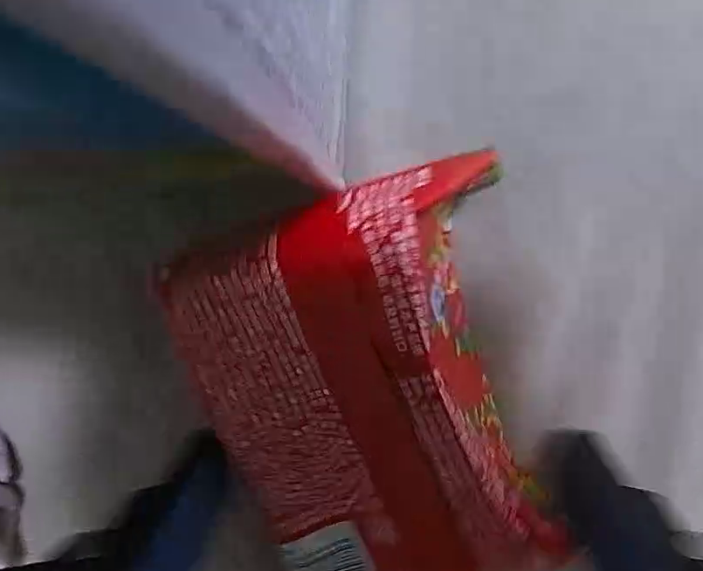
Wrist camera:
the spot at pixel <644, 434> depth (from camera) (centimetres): 11.5
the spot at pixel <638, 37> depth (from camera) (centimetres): 11.1
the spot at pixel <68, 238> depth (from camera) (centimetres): 12.8
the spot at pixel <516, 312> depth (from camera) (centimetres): 11.7
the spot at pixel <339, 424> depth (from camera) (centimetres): 9.3
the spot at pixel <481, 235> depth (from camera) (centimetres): 11.7
